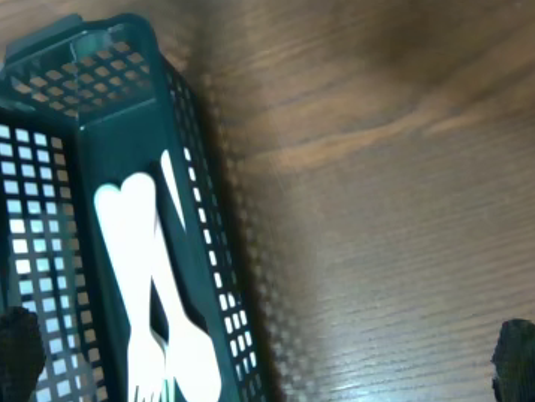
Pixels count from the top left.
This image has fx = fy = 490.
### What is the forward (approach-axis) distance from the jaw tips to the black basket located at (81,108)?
249 millimetres

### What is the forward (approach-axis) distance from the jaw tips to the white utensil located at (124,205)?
216 millimetres

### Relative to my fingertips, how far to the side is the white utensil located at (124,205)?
left by 96 millimetres

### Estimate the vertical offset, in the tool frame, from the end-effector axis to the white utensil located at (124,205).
down by 84 millimetres

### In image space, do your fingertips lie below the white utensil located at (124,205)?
yes

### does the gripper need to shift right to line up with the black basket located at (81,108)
no

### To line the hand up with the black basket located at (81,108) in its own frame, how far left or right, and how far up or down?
left by 127 millimetres and down by 26 millimetres

